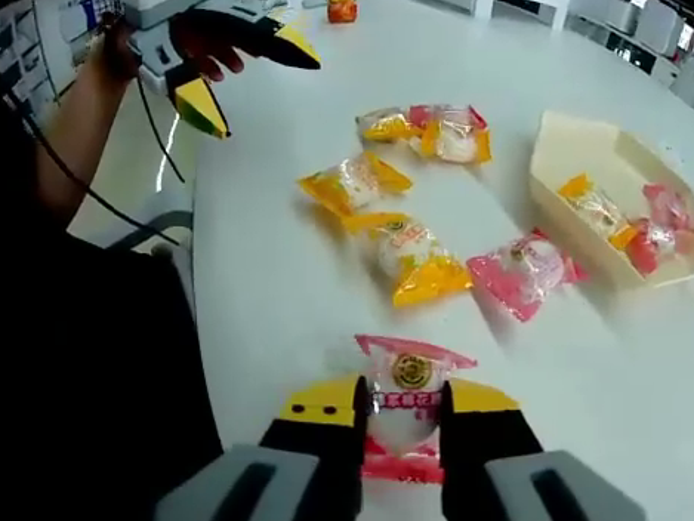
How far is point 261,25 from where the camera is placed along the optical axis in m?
0.191

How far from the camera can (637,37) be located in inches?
40.50

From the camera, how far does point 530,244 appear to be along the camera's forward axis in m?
0.163

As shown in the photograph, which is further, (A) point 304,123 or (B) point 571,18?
(B) point 571,18

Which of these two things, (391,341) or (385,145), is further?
(385,145)

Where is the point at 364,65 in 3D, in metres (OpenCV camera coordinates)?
(0.015, -0.264, 0.367)

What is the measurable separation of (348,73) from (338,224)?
0.859ft

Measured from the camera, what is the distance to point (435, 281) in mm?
160

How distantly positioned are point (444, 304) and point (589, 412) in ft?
0.362

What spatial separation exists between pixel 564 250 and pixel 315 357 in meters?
0.179

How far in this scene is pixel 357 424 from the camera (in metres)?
0.083

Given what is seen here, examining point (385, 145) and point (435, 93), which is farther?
point (435, 93)

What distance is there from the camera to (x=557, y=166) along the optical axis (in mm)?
222

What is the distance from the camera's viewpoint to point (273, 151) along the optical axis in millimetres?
260

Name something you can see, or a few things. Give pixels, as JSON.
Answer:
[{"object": "smooth white counter", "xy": [684, 360]}]

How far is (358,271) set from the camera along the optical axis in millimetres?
186

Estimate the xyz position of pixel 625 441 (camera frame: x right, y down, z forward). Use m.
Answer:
(0.149, 0.114, 0.101)

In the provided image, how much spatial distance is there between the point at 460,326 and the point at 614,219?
141 mm
